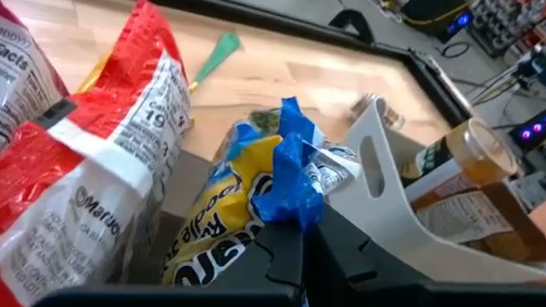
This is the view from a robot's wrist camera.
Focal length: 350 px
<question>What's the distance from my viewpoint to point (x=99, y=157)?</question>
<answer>The camera is 0.093 meters from point (x=99, y=157).</answer>
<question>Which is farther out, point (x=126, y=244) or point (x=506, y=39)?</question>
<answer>Point (x=506, y=39) sits farther back.</answer>
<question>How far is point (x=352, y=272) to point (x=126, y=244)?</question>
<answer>Close to 0.072 meters.</answer>
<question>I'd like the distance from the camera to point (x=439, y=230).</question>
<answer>That's 0.297 meters.</answer>
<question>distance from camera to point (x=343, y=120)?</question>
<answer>The camera is 0.433 meters from point (x=343, y=120).</answer>
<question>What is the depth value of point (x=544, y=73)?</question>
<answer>I'd say 0.916 meters.</answer>
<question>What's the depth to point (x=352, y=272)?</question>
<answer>Roughly 0.063 meters.</answer>
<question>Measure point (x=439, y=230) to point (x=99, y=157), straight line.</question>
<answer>Straight line: 0.283 meters.</answer>
